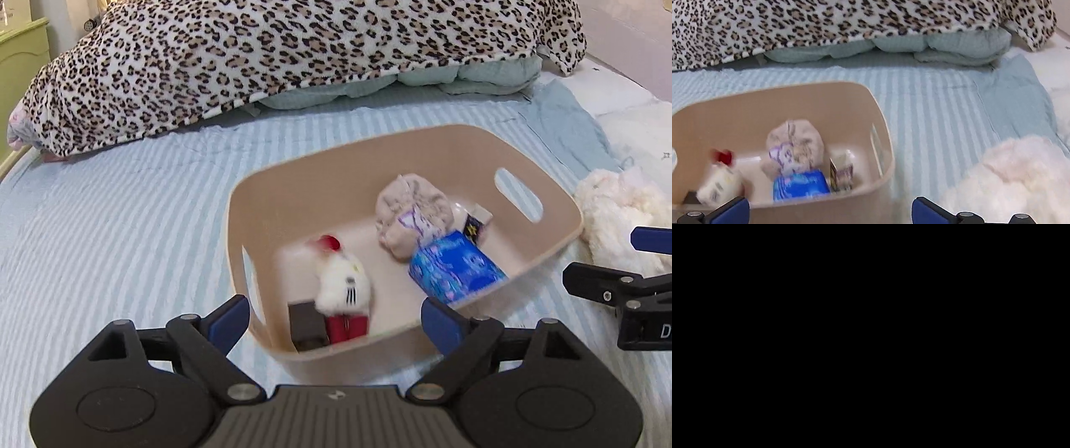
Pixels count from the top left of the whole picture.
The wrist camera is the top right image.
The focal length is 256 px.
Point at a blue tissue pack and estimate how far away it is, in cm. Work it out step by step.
Pixel: (799, 189)
Edge pixels: (773, 189), (826, 181)
Apparent span = √((826 − 773)² + (189 − 181)²) = 54 px
True span ≈ 6.6 cm
Depth = focal length × true span / apparent span = 256 × 6.6 / 54 = 31.3 cm
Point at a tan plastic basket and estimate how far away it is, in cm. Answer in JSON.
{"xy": [869, 191], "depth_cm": 19.3}
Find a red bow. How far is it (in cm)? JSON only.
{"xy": [724, 157], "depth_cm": 34.4}
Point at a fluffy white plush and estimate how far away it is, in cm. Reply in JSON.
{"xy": [1030, 187], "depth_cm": 18.0}
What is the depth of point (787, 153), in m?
0.33
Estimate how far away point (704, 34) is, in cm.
60.7
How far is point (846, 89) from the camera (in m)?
0.34
